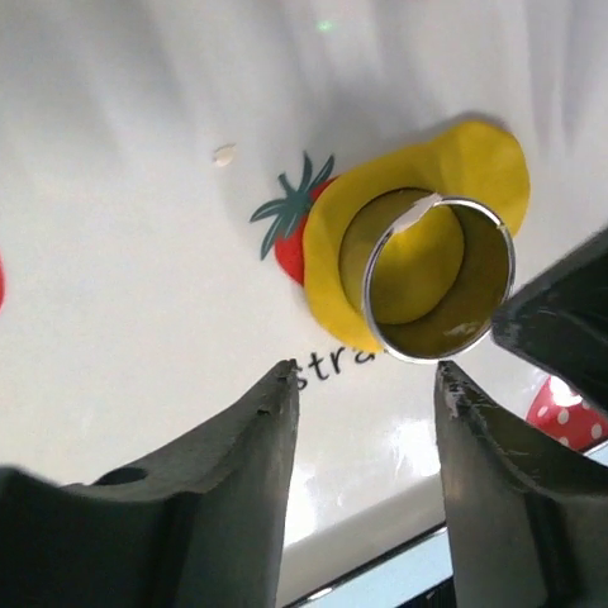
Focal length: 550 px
[INFO] the flattened dough seen at 473,158 offset from gripper (L/R): 0.041 m right
[INFO] the flattened dough seen at 473,158 axial distance ahead of gripper: 0.099 m
